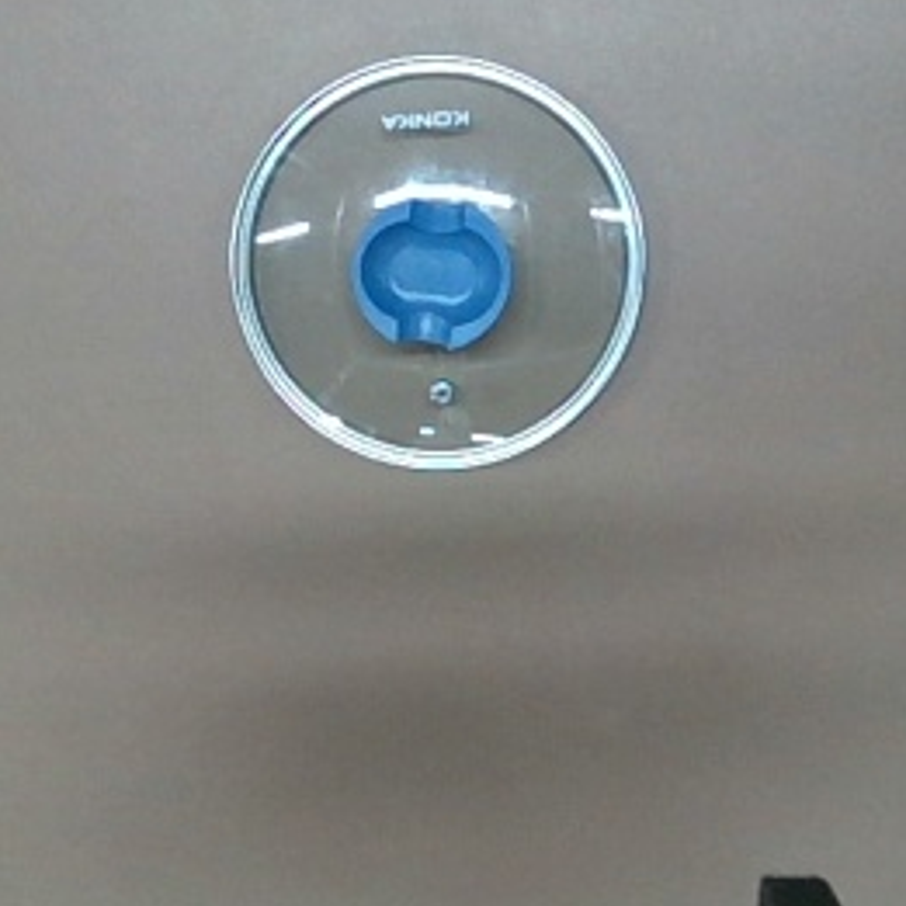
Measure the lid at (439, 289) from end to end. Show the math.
Physical size: about 17.0 cm
Opposite edges: (439, 57), (439, 466)
Size in the image = 466 - 57 = 409 px
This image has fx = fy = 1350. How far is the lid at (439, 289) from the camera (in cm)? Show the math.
Distance = focal length * physical size / size in the image = 1350 * 17.0 / 409 = 56.1 cm
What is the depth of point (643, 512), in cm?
57.5
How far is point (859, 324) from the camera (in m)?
0.56
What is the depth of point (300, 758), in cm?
59.7
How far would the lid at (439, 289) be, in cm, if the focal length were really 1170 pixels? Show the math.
Distance = focal length * physical size / size in the image = 1170 * 17.0 / 409 = 48.6 cm
